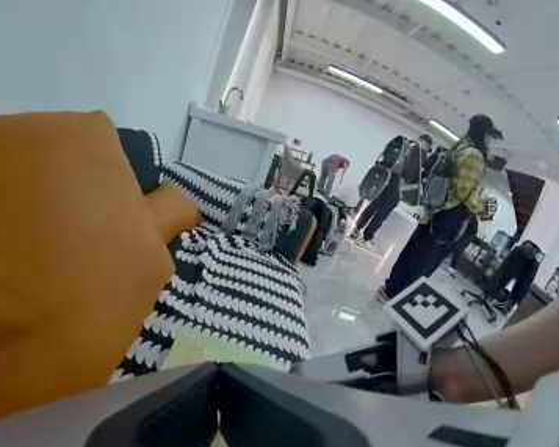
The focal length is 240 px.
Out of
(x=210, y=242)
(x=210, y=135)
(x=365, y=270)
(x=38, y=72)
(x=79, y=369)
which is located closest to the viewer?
(x=79, y=369)

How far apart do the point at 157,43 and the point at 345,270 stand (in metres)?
2.062

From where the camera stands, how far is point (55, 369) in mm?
137

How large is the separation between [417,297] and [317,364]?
0.127m

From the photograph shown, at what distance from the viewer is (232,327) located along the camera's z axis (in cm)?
43.0

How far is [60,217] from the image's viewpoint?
7.74 inches

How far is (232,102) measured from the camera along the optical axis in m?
1.595

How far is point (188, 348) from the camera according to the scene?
310mm

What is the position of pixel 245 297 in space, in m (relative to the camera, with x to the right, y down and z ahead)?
(-0.076, 0.173, 0.537)

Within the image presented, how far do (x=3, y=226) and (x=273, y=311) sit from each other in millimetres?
524

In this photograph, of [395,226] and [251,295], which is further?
[395,226]

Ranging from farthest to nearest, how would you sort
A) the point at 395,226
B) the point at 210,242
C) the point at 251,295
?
the point at 395,226, the point at 210,242, the point at 251,295

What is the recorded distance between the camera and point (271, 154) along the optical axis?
1.207m

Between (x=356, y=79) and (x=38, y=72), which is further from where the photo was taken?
(x=356, y=79)

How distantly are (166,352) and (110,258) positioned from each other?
0.177 meters

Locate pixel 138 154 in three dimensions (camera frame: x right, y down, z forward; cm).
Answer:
(-39.3, -21.2, 59.5)

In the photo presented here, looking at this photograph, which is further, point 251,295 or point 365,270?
point 365,270

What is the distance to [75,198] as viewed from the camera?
8.95 inches

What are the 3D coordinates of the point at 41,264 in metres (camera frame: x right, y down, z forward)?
(-0.233, 0.036, 0.157)

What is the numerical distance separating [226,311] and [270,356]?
12.9 cm

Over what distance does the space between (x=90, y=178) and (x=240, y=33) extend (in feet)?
8.688

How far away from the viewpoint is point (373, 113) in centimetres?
488.2

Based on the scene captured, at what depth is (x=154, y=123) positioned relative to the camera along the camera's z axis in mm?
778
